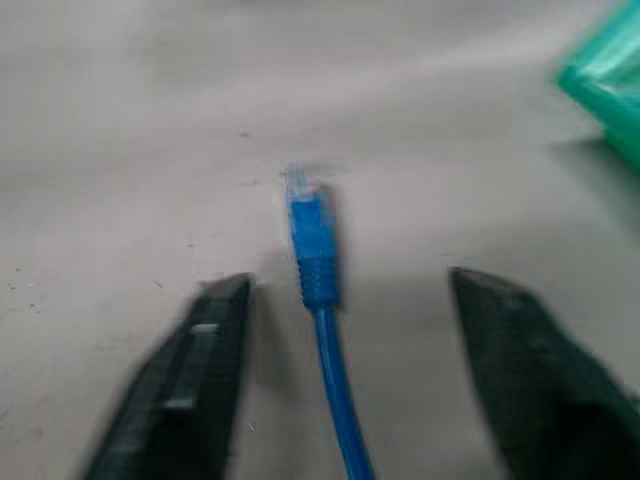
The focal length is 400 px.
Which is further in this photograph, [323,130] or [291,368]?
[323,130]

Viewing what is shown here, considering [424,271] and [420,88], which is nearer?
[424,271]

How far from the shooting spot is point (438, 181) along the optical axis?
0.120m

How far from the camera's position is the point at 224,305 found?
3.22 inches

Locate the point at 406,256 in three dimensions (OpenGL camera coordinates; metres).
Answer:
(0.025, -0.004, -0.109)

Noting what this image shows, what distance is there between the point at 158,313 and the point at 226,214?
0.109 feet

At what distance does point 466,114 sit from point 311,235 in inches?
2.76

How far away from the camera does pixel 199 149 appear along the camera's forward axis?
12.7 cm

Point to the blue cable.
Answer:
(315, 234)

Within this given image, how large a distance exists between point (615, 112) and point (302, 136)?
0.289 ft

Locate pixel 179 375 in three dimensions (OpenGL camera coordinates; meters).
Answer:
(-0.022, -0.022, -0.065)

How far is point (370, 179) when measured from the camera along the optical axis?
12.1cm

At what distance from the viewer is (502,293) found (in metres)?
0.078

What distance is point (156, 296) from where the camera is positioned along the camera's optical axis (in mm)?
105

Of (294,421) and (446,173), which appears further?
(446,173)

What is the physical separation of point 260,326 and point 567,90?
10.6 cm

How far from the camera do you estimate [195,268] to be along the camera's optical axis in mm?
109

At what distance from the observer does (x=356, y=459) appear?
0.085 meters
